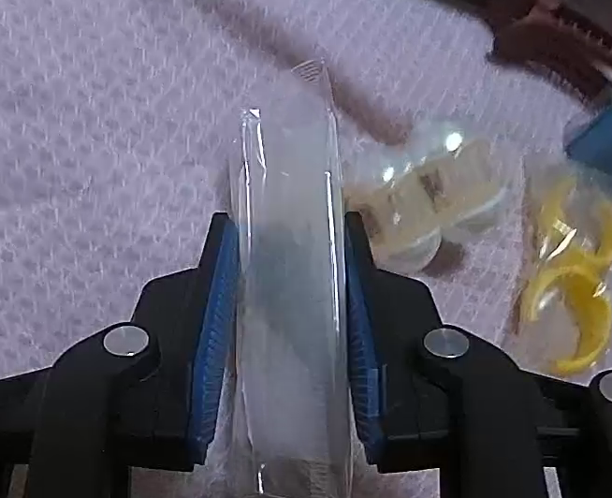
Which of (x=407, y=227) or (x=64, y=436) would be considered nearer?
(x=64, y=436)

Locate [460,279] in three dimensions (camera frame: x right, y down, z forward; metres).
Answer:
(0.047, 0.011, 0.172)

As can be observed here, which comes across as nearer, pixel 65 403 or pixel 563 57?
pixel 65 403

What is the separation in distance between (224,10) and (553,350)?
0.151 metres

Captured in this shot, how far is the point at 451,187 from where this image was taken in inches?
6.09

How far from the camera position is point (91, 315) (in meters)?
0.128

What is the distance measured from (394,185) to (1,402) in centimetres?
11.0

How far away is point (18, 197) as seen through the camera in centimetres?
12.5

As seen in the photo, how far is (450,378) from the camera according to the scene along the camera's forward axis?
2.98 inches

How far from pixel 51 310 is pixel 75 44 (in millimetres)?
69

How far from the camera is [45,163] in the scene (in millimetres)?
128

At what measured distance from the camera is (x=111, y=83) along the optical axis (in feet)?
0.454

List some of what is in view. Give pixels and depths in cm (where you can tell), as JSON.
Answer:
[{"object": "pearl packet", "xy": [425, 192], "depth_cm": 15.2}, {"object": "clear plastic packet", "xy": [284, 145]}]

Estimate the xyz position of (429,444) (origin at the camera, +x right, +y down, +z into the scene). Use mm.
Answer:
(16, 26, 70)

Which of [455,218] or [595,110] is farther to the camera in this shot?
[595,110]

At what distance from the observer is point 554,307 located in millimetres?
184

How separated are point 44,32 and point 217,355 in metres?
0.102

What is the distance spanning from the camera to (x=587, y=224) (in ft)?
0.643
